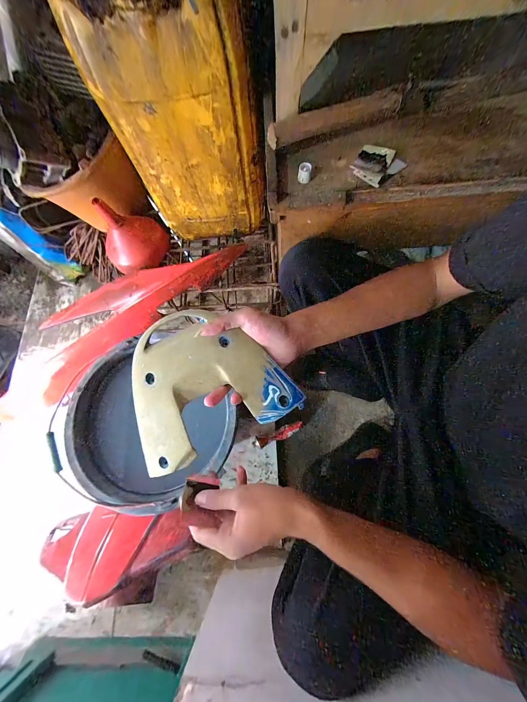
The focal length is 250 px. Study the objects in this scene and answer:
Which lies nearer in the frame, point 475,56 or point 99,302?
point 475,56

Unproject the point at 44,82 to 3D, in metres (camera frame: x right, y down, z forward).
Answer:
(-0.380, -0.466, 0.437)

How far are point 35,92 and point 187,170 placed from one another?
1.025 feet

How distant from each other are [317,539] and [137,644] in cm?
62.1

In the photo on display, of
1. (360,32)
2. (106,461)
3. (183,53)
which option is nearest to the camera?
(360,32)

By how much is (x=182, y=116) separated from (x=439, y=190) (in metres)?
0.37

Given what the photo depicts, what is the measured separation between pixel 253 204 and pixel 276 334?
37.2 cm

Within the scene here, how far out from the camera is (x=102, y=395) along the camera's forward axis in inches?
19.93

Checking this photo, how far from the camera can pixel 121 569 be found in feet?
1.55

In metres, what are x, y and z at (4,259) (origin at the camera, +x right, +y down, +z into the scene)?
(-0.872, -0.307, 0.847)

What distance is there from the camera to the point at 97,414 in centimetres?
49.4

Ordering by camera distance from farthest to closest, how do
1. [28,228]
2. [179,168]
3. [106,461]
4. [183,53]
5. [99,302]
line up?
1. [28,228]
2. [99,302]
3. [106,461]
4. [179,168]
5. [183,53]

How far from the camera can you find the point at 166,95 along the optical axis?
0.33 meters

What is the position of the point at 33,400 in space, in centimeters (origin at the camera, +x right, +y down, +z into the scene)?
(-63.5, 13.7, 69.7)

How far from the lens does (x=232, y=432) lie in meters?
0.46

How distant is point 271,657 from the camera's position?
12.62 inches

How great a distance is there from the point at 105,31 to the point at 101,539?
2.637ft

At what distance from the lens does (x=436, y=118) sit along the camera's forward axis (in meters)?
0.37

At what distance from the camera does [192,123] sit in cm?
36.4

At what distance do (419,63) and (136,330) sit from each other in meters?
0.62

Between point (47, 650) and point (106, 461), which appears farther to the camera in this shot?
point (47, 650)

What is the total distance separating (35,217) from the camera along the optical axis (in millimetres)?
645

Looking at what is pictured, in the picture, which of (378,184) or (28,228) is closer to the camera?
(378,184)
